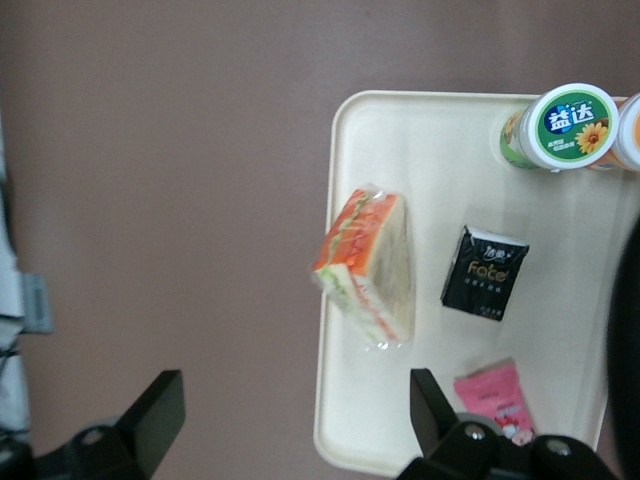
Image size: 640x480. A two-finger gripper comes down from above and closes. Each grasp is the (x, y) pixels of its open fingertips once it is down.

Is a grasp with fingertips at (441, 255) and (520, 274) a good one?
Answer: Yes

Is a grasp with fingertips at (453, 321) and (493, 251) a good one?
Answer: No

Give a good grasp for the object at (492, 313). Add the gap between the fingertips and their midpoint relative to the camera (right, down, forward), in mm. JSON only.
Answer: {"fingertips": [[438, 259], [520, 281]], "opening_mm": 74, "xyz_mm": [139, 27, 347]}

